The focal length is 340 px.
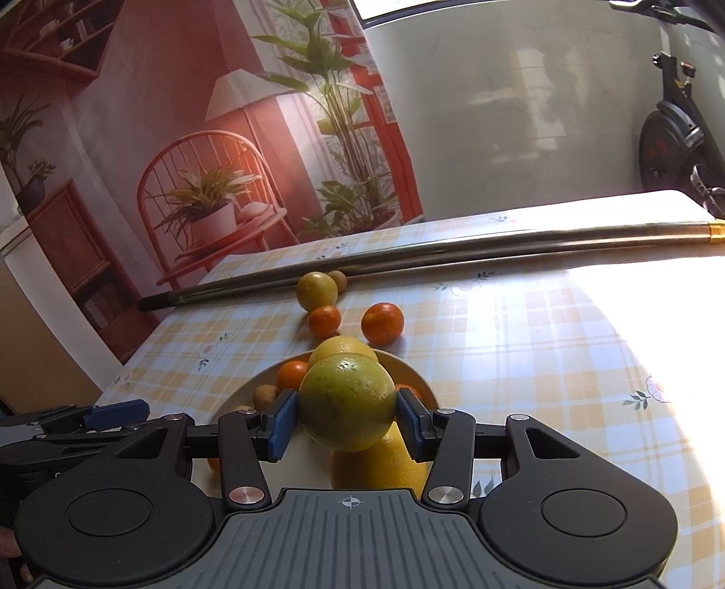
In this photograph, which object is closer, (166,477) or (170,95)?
(166,477)

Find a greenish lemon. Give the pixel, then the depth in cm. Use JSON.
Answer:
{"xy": [347, 403], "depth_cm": 12.4}

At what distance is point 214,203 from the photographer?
0.904 metres

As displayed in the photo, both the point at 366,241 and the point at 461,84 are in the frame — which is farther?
the point at 461,84

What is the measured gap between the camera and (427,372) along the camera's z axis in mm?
264

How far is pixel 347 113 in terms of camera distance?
96.3 centimetres

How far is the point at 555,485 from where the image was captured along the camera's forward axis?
0.053 meters

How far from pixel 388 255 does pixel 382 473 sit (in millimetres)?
292

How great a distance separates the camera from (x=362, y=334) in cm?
33.1

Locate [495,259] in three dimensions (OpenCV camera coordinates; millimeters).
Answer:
(164, -63, 347)

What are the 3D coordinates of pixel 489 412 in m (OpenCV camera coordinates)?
(0.098, 0.066, 0.213)

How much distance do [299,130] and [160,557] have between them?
3.557ft

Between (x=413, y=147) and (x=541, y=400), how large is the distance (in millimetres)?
1292

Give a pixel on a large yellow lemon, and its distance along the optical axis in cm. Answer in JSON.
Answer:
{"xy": [379, 467], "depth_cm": 13.9}

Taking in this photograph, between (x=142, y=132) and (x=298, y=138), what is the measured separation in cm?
47.9

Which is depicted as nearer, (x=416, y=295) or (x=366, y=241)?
(x=416, y=295)

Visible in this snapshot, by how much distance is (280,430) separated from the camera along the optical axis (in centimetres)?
10.3

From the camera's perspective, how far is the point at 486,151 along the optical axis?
1176mm

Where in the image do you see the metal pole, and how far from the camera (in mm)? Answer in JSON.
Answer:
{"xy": [453, 252], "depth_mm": 357}

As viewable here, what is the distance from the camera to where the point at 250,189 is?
93.8cm
